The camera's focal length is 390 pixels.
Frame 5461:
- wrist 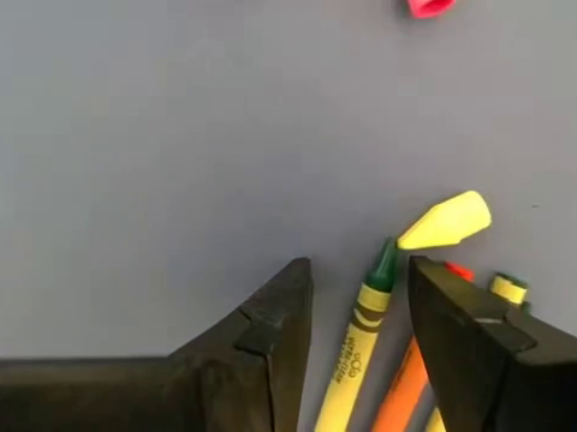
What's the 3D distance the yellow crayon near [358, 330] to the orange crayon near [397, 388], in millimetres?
23 millimetres
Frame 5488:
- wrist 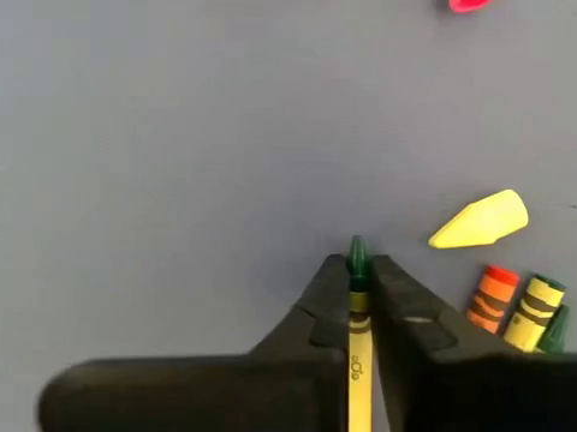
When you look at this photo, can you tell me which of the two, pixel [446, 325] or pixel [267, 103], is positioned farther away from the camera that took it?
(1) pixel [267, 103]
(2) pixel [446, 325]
1
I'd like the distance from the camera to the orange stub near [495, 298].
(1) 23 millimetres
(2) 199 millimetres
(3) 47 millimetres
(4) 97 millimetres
4
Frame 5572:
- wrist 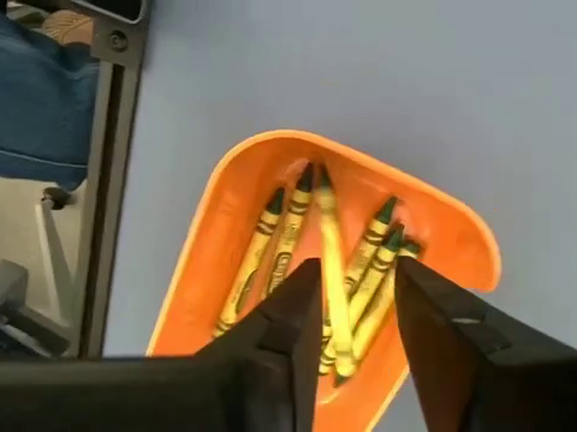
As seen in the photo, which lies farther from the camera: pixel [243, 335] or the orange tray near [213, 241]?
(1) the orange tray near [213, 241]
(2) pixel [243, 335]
1
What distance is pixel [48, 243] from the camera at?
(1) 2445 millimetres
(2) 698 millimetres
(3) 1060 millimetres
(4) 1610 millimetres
3
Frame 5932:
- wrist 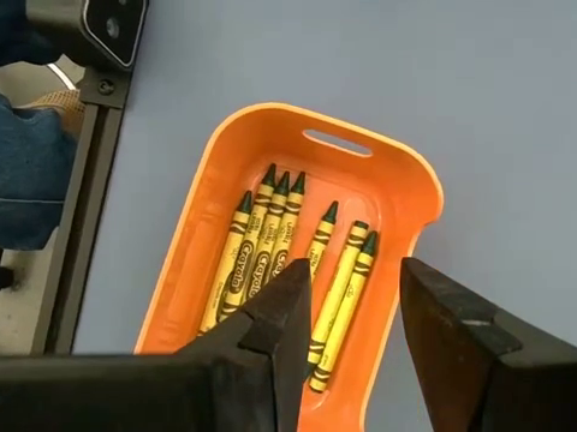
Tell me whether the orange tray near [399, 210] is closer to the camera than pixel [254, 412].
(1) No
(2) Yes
1
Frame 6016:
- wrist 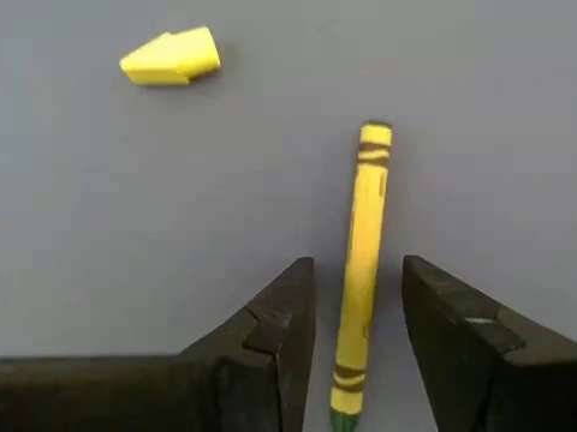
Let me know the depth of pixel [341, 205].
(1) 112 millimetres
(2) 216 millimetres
1
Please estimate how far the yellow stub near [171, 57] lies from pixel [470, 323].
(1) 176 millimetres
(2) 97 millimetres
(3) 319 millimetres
2
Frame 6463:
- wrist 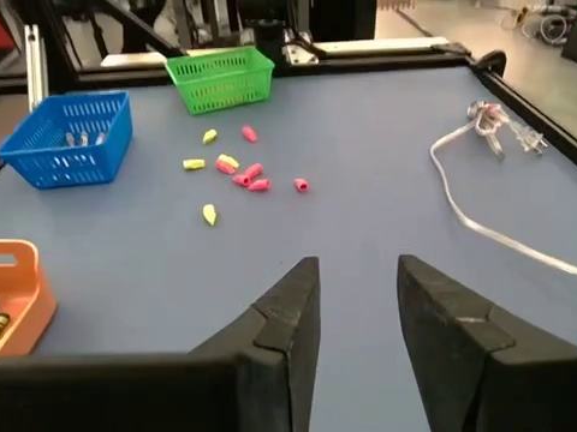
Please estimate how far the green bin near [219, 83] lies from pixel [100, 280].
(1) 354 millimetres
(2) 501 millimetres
1
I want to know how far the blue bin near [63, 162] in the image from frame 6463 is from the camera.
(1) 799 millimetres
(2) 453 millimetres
2
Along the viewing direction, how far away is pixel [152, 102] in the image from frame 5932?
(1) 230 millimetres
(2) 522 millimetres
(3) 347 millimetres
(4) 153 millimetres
1
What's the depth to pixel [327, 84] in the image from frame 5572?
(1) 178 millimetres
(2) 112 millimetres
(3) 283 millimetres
1
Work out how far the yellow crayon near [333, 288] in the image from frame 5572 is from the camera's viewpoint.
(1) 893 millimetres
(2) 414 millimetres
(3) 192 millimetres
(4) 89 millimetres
3
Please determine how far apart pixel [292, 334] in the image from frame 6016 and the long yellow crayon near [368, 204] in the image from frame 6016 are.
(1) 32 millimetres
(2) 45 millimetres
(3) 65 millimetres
2
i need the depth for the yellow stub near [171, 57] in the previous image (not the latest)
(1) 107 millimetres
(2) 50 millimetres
1
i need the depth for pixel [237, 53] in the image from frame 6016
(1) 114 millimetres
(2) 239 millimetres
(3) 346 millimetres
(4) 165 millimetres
1
